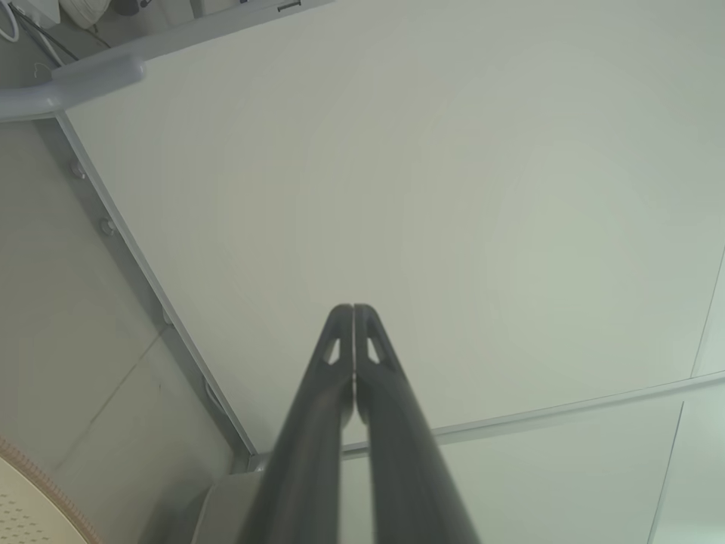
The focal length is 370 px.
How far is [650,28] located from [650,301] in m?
0.54

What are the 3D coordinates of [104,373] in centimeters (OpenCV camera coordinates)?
(-48.4, 19.1, 66.5)

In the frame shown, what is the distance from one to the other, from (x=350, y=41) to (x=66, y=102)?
1.588ft

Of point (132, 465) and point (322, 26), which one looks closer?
point (322, 26)

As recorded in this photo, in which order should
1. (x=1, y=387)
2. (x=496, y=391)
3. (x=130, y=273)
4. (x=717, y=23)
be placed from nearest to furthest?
1. (x=1, y=387)
2. (x=717, y=23)
3. (x=130, y=273)
4. (x=496, y=391)

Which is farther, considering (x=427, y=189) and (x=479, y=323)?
(x=479, y=323)

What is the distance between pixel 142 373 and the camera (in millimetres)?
765

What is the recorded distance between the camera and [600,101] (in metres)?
0.63

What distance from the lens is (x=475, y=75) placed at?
0.61 m

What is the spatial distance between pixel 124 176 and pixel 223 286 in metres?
0.28

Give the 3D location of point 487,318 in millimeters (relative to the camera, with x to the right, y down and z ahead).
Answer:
(284, 106, 830)

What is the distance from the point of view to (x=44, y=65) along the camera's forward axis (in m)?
0.70

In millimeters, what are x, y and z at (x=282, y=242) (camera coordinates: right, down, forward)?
(-158, -59, 736)

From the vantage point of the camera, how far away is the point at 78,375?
609 millimetres

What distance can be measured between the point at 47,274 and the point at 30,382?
183mm

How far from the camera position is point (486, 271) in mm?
775

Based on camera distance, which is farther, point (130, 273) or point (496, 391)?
point (496, 391)

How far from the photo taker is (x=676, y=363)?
88.9 centimetres

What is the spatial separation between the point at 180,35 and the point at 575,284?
2.865 ft

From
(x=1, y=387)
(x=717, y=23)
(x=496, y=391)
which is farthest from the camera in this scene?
(x=496, y=391)

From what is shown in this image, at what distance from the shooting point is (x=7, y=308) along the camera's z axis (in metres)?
0.52

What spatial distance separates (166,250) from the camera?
0.74m

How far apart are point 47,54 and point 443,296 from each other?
3.122 feet
